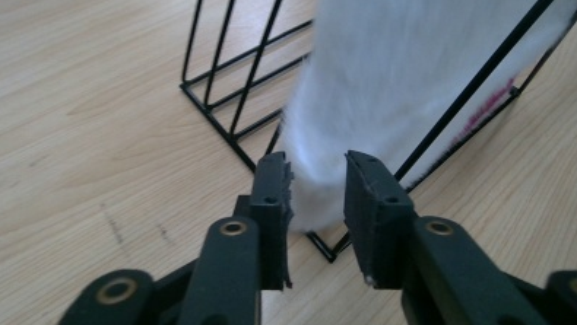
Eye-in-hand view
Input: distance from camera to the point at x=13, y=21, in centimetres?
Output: Around 27.2 centimetres.
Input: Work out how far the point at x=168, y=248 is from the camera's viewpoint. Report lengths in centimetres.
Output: Around 17.1 centimetres.
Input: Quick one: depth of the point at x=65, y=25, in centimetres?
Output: Around 27.0 centimetres.
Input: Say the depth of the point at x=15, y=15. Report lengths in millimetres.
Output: Around 277 millimetres.
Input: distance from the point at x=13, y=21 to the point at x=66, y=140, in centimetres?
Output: Around 15.9 centimetres.
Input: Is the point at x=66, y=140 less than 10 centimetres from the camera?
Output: No.
